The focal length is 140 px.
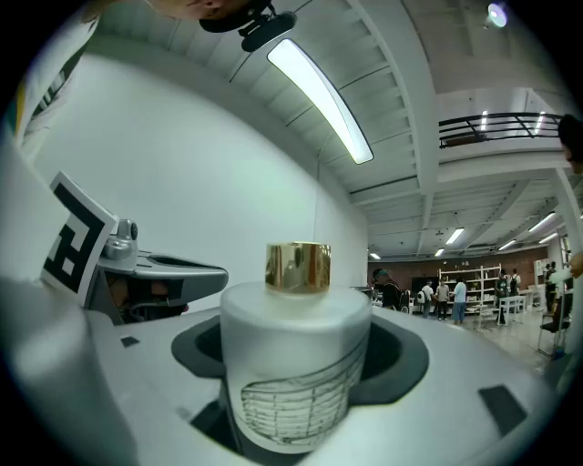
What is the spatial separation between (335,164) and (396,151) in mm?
774

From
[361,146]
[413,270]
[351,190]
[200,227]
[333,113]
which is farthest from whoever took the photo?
[413,270]

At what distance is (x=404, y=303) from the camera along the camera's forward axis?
151.8cm

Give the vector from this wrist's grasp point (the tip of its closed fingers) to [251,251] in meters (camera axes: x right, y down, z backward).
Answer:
(-0.254, 0.051, -0.736)

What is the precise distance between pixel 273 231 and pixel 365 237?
7.961ft

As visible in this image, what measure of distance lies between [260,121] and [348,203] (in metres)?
1.729

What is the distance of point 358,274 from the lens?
222.9 cm

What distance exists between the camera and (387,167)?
1.497 meters

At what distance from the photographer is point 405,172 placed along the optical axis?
1489mm

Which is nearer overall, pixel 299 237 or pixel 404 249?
pixel 299 237

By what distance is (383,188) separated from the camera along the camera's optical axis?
1.844 metres

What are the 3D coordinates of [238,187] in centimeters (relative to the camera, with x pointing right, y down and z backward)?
(-34.6, -30.2, -80.2)

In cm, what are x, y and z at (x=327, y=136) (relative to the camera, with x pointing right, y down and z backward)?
(36.9, -107.6, -127.9)

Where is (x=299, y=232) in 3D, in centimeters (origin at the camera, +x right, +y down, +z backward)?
(5.1, -2.3, -118.5)

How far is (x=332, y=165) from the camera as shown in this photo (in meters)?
1.683

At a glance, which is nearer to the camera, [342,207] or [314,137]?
[314,137]

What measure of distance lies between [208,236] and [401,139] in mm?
1967

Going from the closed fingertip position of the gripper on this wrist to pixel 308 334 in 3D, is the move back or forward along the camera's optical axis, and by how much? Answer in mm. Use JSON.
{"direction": "back", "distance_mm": 53}

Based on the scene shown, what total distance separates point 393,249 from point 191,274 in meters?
5.837

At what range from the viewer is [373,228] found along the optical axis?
331.1 centimetres

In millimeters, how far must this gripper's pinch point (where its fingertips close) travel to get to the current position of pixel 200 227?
712

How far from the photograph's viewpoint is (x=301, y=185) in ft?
4.175

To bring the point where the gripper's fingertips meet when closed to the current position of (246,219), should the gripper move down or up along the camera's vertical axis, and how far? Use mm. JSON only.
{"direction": "up", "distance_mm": 149}

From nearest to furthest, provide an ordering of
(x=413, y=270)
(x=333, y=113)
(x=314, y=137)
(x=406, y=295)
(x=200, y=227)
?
(x=200, y=227)
(x=333, y=113)
(x=314, y=137)
(x=406, y=295)
(x=413, y=270)

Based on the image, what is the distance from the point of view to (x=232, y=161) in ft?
2.557

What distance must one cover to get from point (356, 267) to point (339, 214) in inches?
39.68
